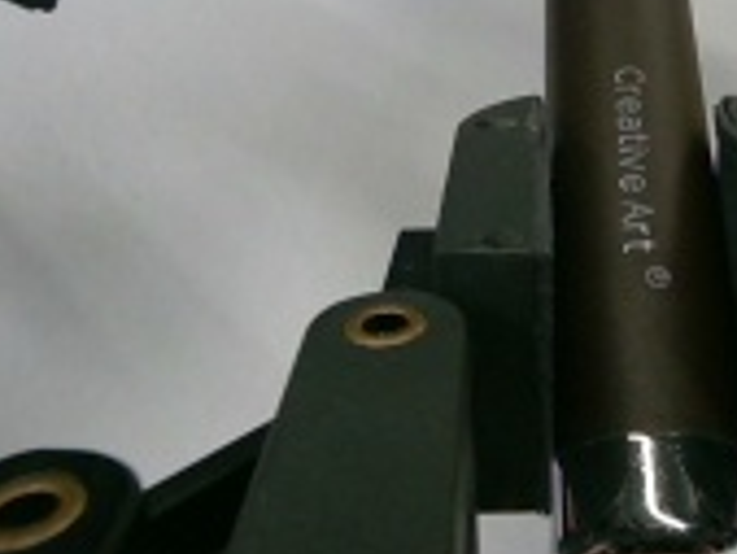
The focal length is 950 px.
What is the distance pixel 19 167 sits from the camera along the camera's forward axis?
0.29 meters

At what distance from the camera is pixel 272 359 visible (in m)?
0.22

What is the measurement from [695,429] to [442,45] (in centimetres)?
20.7

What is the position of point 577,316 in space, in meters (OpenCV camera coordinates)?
(0.018, 0.003, 0.080)

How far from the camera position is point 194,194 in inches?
10.19

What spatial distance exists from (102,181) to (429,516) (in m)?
0.23

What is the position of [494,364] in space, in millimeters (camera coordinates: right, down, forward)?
(10, 7, 72)

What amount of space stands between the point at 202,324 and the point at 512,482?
0.16 metres

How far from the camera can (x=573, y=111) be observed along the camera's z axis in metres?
0.09

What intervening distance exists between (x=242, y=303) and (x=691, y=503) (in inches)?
6.64

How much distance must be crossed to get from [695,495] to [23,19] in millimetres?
317

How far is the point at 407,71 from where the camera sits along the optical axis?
0.862 feet

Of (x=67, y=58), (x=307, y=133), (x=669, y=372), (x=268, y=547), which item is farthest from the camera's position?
(x=67, y=58)

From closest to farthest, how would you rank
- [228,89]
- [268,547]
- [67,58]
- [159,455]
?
[268,547] < [159,455] < [228,89] < [67,58]

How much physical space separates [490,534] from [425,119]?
114 mm

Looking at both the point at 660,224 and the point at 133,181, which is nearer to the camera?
the point at 660,224

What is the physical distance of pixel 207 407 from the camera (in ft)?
0.71

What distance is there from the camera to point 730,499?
71mm

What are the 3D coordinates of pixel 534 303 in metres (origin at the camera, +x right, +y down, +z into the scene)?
(0.012, 0.002, 0.068)

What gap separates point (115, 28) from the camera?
31.8 cm

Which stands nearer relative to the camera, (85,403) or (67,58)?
(85,403)

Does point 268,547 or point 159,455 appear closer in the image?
point 268,547

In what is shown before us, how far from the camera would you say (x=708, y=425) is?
0.241 ft
